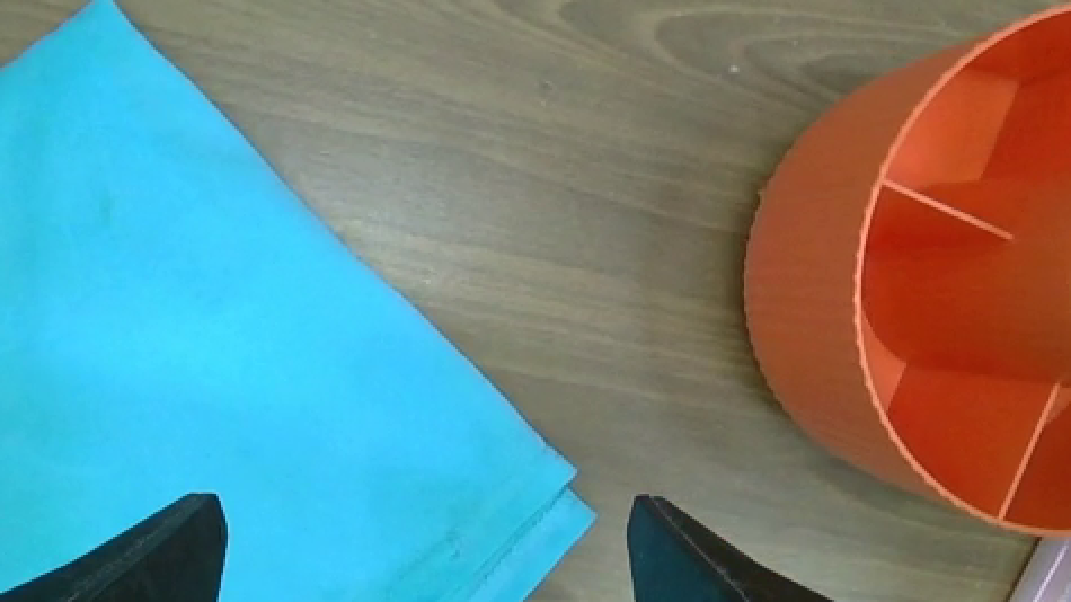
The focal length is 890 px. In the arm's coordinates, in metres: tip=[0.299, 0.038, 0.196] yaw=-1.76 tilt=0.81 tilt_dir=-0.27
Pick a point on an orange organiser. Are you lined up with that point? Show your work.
Orange organiser: at (934, 334)
Spot straight below the gripper: (404, 423)
Offset right in the picture: about 0.173 m
Offset up in the picture: about 0.030 m
Picture right, in the arm's axes = (cos(yaw), sin(yaw)) = (cos(-1.76), sin(-1.76)) = (-0.188, -0.982)
Picture up, in the arm's axes = (-sin(yaw), cos(yaw)) = (0.982, -0.188)
Move = offset right * picture right + offset up * picture up = 0.173 * (-0.188, -0.982) + 0.030 * (0.982, -0.188) = (-0.003, -0.176) m
Target = tip + move = (0.299, 0.038) + (-0.003, -0.176) = (0.296, -0.138) m
Distance to move = sqrt((-0.003)^2 + (-0.176)^2) = 0.176 m
Lined up (within 0.02 m)? 0.176 >= 0.02, so no
